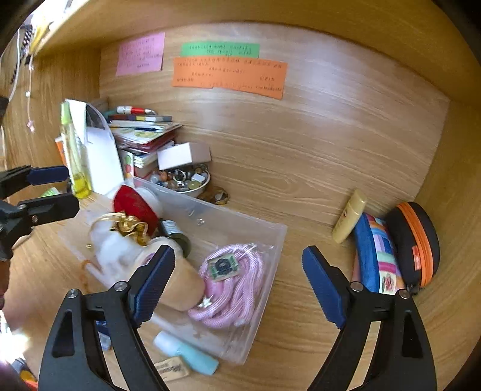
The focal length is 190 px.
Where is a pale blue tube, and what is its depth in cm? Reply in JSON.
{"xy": [186, 352], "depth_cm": 13.7}
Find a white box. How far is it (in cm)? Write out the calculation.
Position in the image: (183, 155)
Endpoints: (181, 143), (185, 165)
Span in the image = sqrt((185 - 181)^2 + (165 - 143)^2) = 22 px
Actual span ≈ 3.6 cm
Distance from the camera = focal length * actual span / span in the image = 190 * 3.6 / 22 = 31.1 cm
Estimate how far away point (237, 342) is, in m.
0.164
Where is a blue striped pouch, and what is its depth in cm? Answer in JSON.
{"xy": [378, 256], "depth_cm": 20.5}
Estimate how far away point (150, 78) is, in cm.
29.5
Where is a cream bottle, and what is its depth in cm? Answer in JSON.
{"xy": [350, 215], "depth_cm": 27.4}
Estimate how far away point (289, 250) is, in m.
0.291
